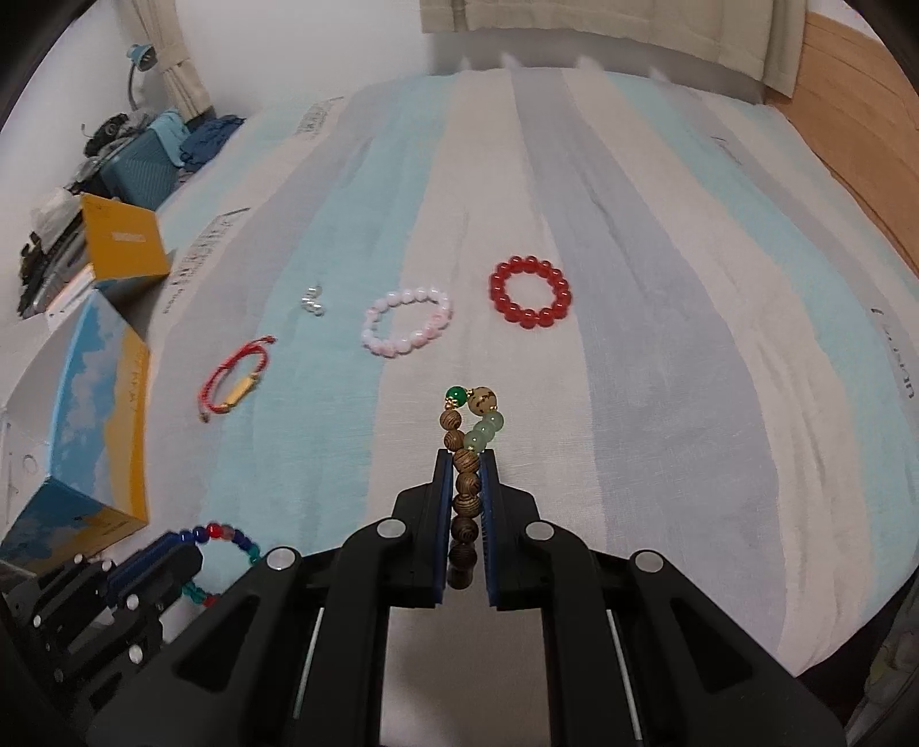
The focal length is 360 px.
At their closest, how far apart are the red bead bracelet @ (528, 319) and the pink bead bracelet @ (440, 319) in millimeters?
35 mm
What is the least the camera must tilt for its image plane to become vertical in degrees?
57°
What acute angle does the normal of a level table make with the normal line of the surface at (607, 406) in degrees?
0°
